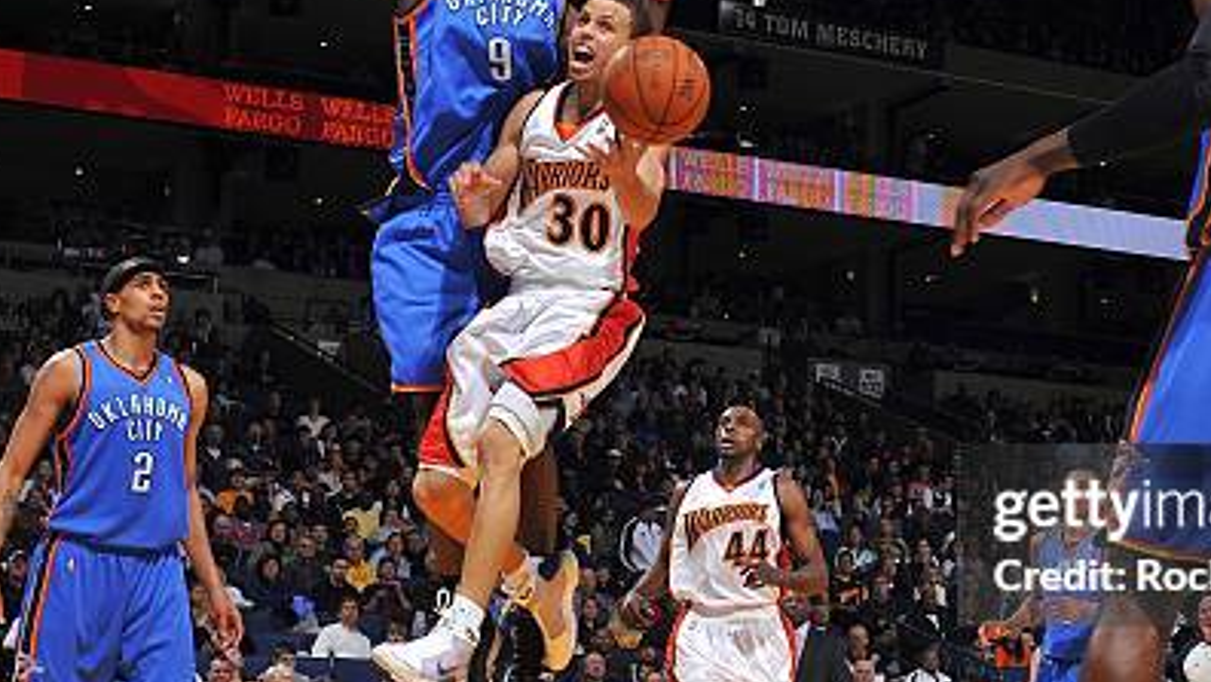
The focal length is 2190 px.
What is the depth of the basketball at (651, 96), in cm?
540.6
